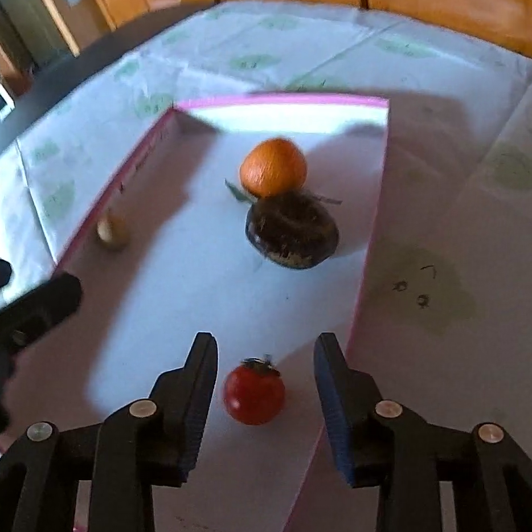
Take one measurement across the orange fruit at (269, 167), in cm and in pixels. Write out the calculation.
Actual size ≈ 4.0 cm
Edge pixels: (240, 175), (305, 158)
Apparent size = sqrt((305 - 240)^2 + (175 - 158)^2) = 67 px
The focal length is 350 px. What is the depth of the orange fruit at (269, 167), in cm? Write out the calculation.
Distance from the camera = focal length * actual size / apparent size = 350 * 4.0 / 67 = 20.9 cm
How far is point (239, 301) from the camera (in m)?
0.189
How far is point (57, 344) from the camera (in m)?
0.201
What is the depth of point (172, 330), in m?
0.188
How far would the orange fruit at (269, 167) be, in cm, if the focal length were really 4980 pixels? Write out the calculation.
Distance from the camera = focal length * actual size / apparent size = 4980 * 4.0 / 67 = 297.3 cm
